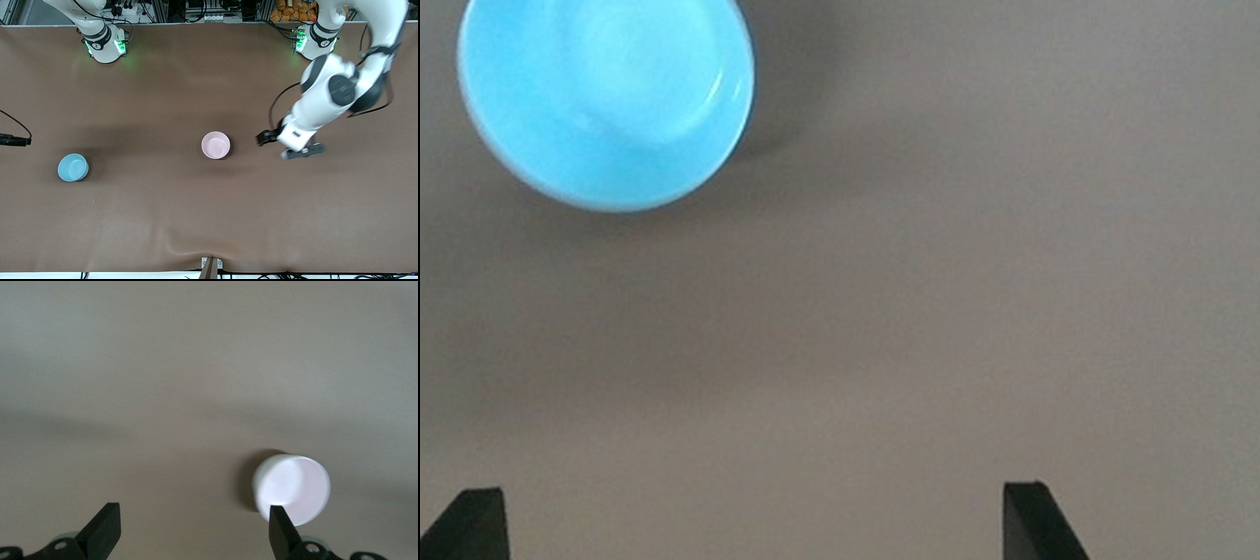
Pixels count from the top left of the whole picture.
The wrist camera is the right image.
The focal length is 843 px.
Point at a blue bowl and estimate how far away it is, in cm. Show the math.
Location: (605, 63)
Edges: (458, 67), (753, 67)
Apparent span = 753 − 458 = 295 px
Actual span ≈ 12.1 cm
Distance = focal length × actual span / apparent span = 843 × 12.1 / 295 = 34.6 cm
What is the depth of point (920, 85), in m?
0.39
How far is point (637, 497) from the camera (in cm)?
48.5
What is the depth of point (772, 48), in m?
0.38
